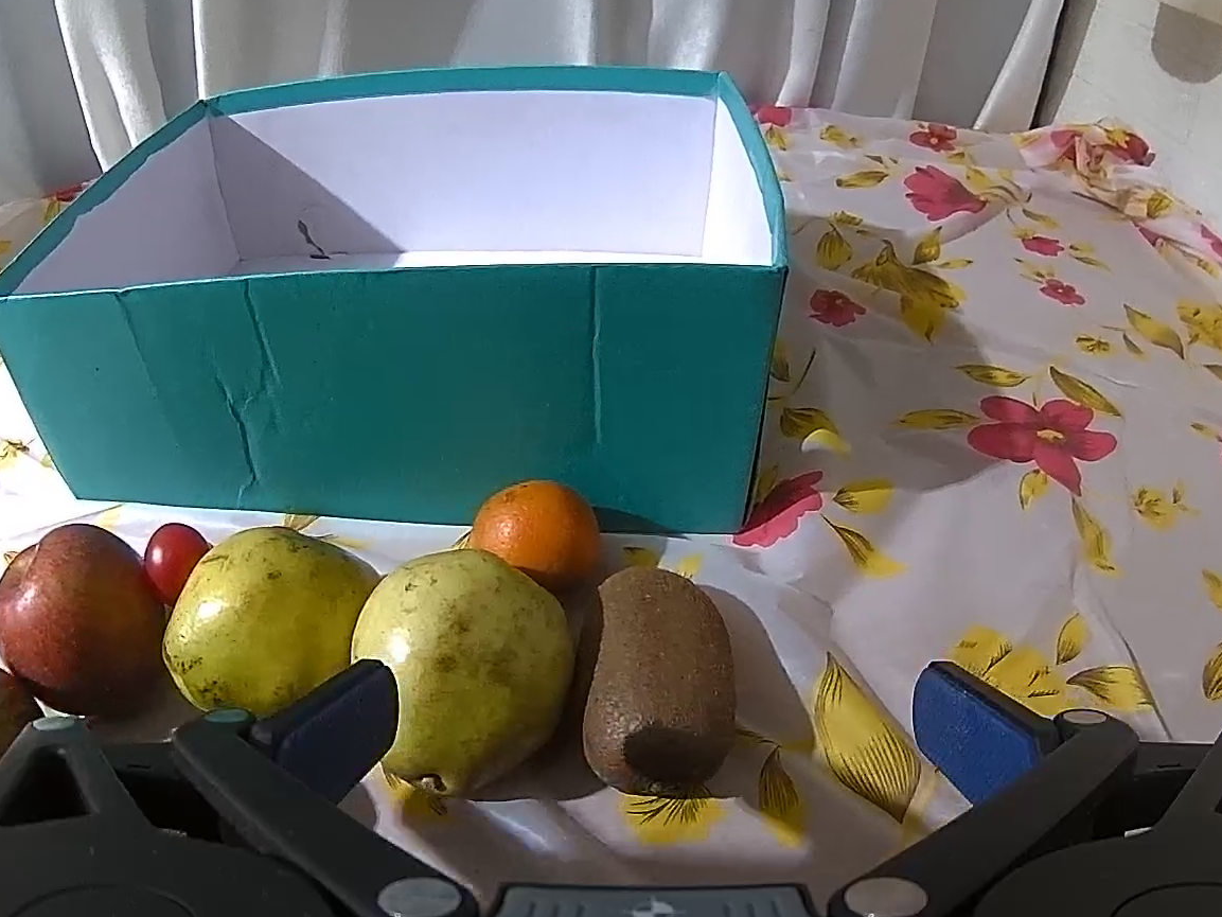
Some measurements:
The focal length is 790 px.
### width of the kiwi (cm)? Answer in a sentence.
From the image, the width of the kiwi is estimated at 3.9 cm.

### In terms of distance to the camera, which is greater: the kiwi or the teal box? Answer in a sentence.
Of the kiwi and the teal box, the camera is farther from the teal box.

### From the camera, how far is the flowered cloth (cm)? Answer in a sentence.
The photo places the flowered cloth at a depth of 34.4 cm.

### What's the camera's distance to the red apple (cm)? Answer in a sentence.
The red apple sits 18.7 cm from the camera.

